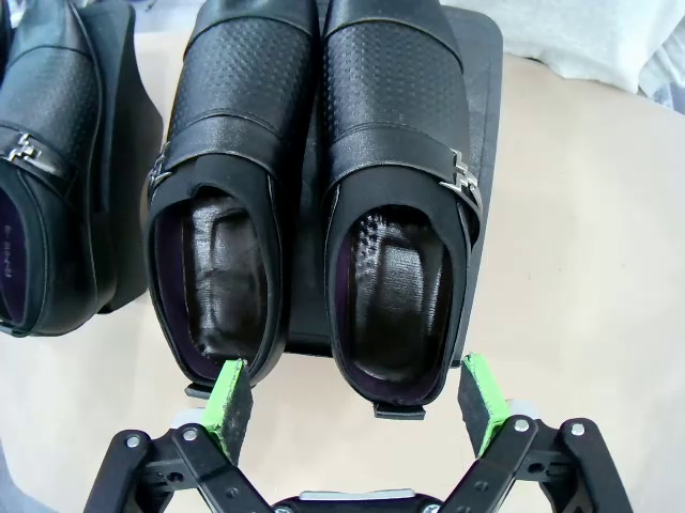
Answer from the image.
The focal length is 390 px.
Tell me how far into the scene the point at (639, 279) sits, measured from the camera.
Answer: approx. 0.328 m
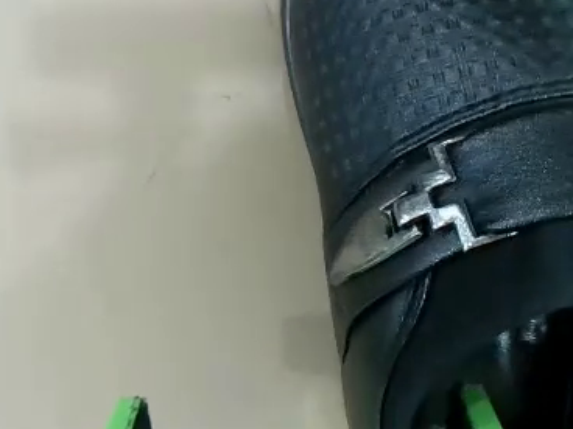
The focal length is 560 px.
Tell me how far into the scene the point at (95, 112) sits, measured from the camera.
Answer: approx. 0.159 m
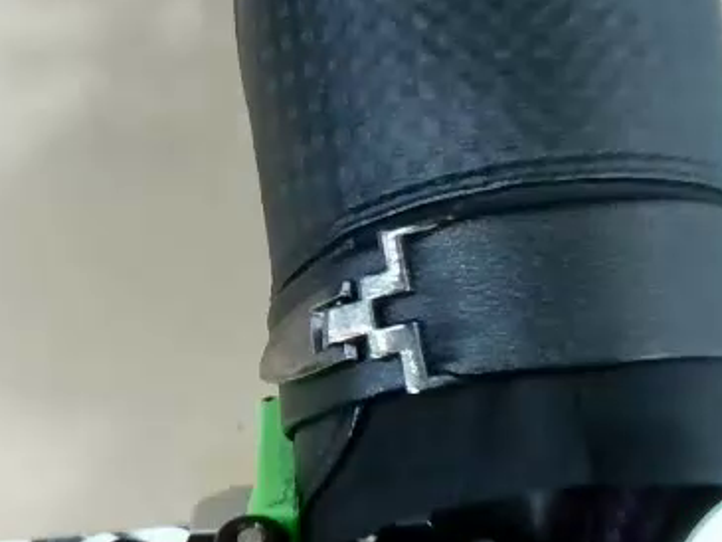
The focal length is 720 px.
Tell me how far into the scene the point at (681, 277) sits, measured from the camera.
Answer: approx. 0.094 m
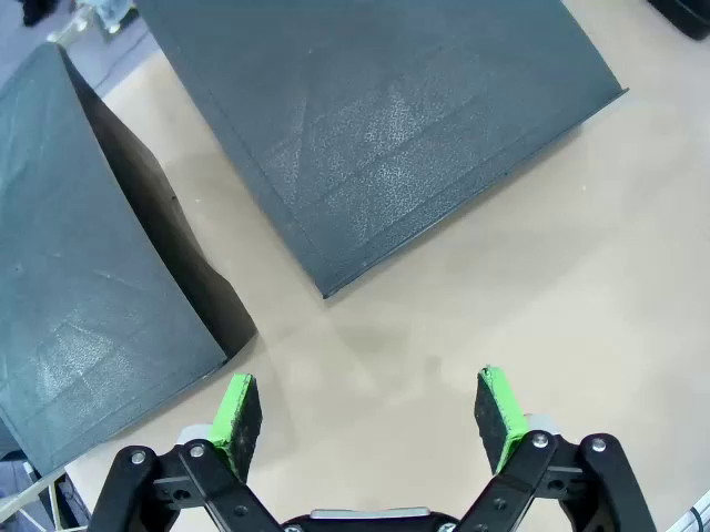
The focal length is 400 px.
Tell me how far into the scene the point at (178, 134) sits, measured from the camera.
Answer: approx. 0.288 m
